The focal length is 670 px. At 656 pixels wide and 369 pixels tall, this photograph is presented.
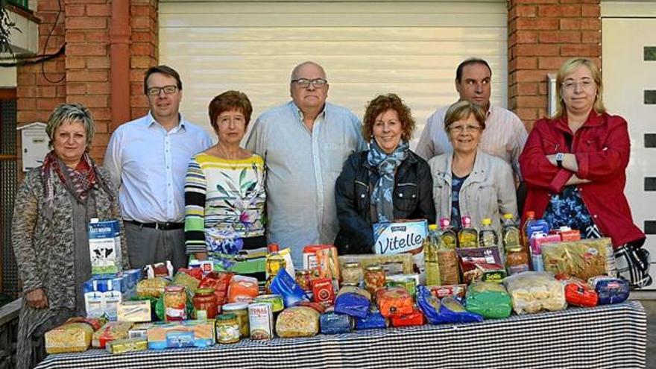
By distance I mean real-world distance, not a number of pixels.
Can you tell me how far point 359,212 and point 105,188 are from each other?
1364 mm

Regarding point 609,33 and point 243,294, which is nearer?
point 243,294

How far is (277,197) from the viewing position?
3959 mm

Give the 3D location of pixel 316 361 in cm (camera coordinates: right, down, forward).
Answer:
(-5, 70, 266)

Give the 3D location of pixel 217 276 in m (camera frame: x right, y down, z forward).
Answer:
(-0.50, 0.42, 3.07)

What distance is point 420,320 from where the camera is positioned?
9.00 feet

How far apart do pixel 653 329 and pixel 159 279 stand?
430 centimetres

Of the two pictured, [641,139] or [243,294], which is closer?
[243,294]

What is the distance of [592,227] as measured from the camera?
343cm

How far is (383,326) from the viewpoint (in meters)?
2.76

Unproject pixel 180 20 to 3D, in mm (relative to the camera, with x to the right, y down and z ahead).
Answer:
(-1324, -1475, 6051)

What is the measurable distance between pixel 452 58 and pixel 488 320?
3806mm

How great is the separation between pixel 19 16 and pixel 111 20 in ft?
2.41

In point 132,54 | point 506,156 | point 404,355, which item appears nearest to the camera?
point 404,355

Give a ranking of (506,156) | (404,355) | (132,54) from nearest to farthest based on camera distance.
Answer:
(404,355) → (506,156) → (132,54)

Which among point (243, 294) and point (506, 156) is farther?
point (506, 156)

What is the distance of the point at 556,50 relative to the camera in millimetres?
5754

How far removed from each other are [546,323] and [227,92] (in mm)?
2074

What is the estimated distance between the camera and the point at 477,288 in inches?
110

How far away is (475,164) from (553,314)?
1100 millimetres

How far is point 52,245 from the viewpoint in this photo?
11.2ft

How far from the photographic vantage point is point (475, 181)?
141 inches

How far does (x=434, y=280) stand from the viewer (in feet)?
10.0
